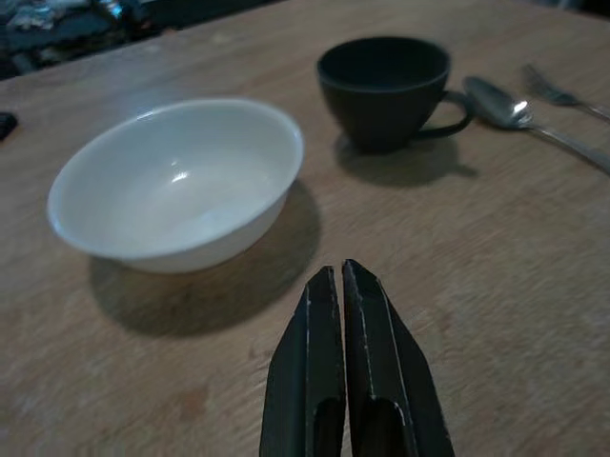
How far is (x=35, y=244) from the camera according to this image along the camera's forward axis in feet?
0.899

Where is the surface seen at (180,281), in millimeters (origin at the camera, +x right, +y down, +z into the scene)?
(-76, 31, 230)

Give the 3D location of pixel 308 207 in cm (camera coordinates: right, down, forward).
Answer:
(0.0, -1.5, 26.5)

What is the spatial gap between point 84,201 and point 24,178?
0.164 m

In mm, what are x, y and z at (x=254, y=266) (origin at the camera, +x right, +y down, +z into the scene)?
(-32, 22, 232)

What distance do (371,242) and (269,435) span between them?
0.181 m

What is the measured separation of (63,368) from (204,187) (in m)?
0.143

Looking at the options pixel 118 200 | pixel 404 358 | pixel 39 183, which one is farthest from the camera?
pixel 39 183

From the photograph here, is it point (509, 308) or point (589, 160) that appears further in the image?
point (589, 160)

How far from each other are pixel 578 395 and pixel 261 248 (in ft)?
0.566

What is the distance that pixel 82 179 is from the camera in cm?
24.1

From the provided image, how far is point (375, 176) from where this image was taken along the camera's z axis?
281 mm

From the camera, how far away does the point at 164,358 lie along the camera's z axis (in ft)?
0.639

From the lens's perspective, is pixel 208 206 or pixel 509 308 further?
pixel 208 206

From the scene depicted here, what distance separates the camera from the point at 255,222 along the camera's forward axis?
8.01 inches

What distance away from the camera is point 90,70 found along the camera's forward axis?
0.507m

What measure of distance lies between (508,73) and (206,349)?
0.375 m

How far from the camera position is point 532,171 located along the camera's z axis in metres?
0.266

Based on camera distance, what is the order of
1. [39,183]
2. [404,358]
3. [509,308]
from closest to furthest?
[404,358]
[509,308]
[39,183]

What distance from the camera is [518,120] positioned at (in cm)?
29.9

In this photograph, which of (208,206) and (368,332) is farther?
(208,206)

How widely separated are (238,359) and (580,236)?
0.660ft

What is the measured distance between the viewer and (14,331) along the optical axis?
219 millimetres
